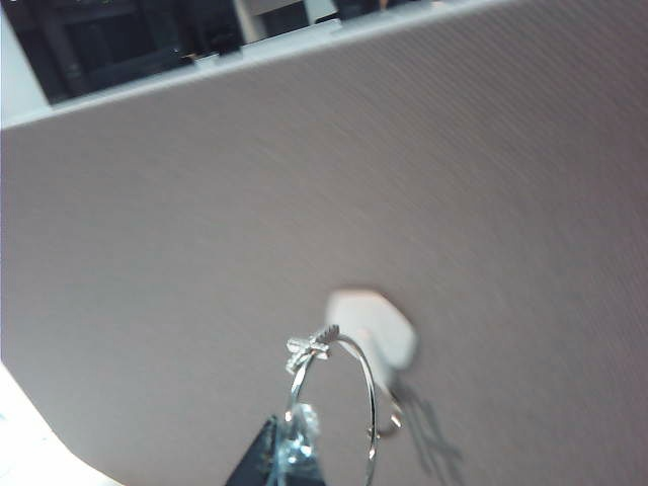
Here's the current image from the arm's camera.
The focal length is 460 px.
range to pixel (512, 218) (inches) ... 4
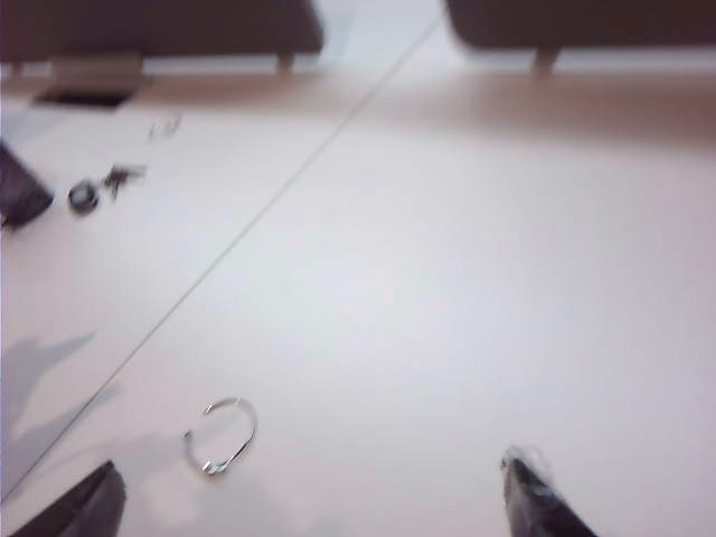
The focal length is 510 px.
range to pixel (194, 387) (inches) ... 16
